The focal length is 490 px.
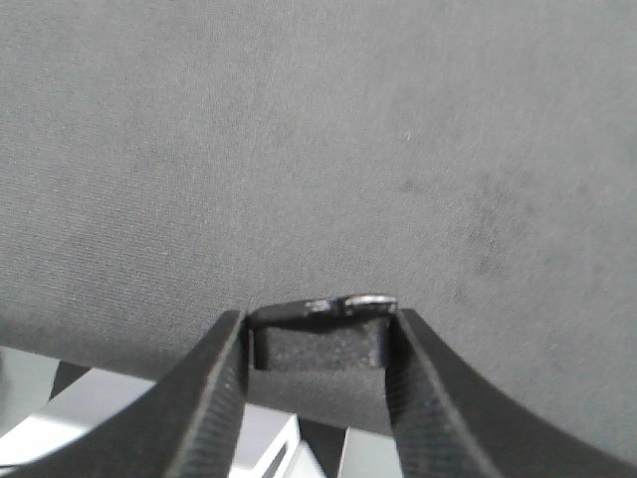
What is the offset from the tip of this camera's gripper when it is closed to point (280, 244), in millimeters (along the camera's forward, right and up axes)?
(224, -27, 14)

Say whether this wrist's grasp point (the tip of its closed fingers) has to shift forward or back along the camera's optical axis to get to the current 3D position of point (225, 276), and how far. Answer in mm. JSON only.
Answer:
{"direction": "forward", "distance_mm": 221}

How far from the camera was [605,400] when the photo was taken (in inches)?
12.37

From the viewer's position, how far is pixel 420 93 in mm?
364

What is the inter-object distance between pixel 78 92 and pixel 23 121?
4.7 cm

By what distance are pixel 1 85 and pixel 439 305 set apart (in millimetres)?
371

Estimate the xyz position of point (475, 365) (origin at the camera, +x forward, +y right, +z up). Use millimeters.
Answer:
(322, 102, -94)

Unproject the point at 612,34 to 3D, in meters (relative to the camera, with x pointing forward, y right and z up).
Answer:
(0.367, 0.218, 0.139)

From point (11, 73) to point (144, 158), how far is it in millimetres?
135

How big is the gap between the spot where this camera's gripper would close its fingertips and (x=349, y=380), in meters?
0.22

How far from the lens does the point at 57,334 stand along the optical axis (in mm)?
343

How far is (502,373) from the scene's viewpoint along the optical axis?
1.053 feet

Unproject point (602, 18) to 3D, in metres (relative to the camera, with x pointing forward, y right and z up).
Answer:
(0.370, 0.212, 0.152)

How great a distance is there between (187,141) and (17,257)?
145mm

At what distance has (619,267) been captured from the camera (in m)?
0.33

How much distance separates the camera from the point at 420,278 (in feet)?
1.10

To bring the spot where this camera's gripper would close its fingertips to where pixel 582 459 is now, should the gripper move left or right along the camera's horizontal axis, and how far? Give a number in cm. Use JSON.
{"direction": "right", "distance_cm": 3.3}

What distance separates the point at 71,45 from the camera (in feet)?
1.28

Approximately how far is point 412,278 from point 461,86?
0.15m

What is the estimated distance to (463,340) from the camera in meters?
0.33

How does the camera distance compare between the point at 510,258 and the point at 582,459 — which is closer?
the point at 582,459

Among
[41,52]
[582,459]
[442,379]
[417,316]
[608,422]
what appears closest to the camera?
[582,459]

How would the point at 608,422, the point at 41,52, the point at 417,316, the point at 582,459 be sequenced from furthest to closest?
the point at 41,52
the point at 608,422
the point at 417,316
the point at 582,459

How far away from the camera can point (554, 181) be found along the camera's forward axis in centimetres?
34.3

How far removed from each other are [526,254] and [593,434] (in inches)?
4.66

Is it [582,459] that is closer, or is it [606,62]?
[582,459]

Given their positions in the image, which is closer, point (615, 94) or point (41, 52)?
point (615, 94)
